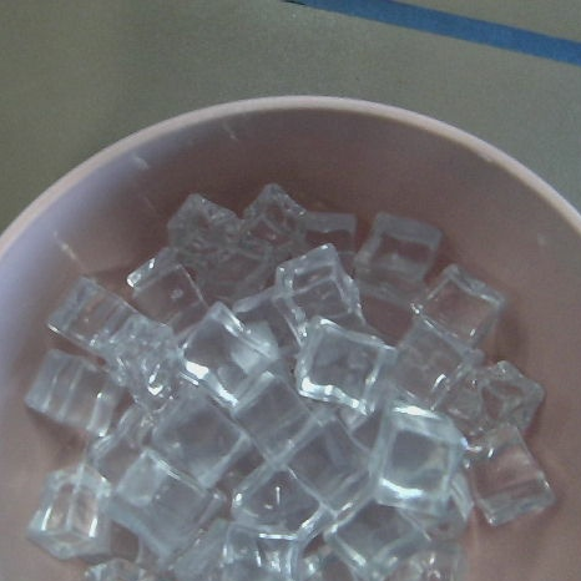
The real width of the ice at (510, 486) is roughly 2.3 centimeters.
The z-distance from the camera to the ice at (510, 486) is 19.1 centimeters.
